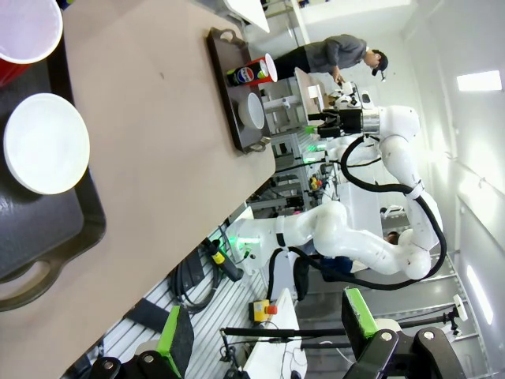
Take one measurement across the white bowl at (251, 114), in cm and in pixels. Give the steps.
Actual size ≈ 10.4 cm
Opposite edges: (247, 98), (255, 129)
Apparent size = √((255 - 247)² + (129 - 98)²) = 32 px
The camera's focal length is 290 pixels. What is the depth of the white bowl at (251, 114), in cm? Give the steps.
Distance = focal length · actual size / apparent size = 290 · 10.4 / 32 = 94.2 cm
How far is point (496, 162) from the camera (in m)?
2.340
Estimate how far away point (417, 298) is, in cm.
331.7
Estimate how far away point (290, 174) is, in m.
2.704
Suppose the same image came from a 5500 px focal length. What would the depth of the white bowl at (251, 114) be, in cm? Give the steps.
Distance = focal length · actual size / apparent size = 5500 · 10.4 / 32 = 1787.5 cm
